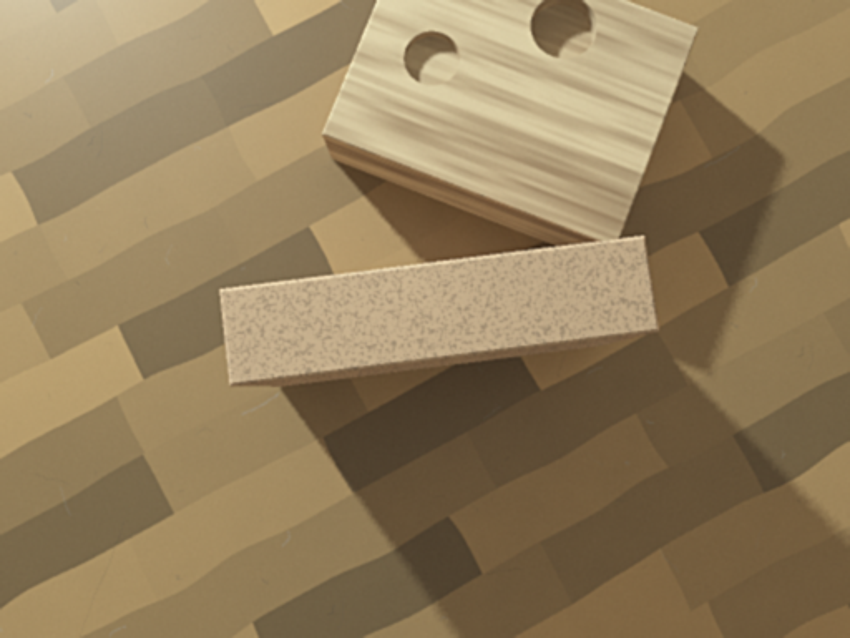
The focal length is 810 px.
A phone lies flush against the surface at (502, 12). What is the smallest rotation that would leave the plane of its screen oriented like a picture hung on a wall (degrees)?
90
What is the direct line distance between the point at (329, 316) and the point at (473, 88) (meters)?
0.104
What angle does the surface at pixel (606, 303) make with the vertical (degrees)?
90
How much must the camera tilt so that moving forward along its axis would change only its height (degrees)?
5
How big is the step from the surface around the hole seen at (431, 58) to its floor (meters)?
0.005
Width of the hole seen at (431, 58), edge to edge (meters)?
0.020
